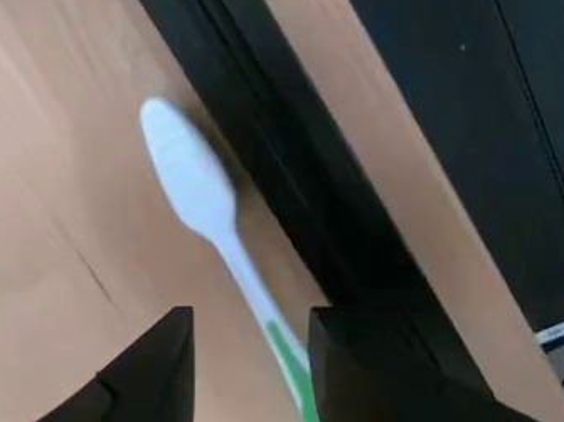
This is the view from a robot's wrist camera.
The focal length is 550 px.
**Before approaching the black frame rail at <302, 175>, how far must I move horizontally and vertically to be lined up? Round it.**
0 inches to the right and 1 inch up in the end effector's frame.

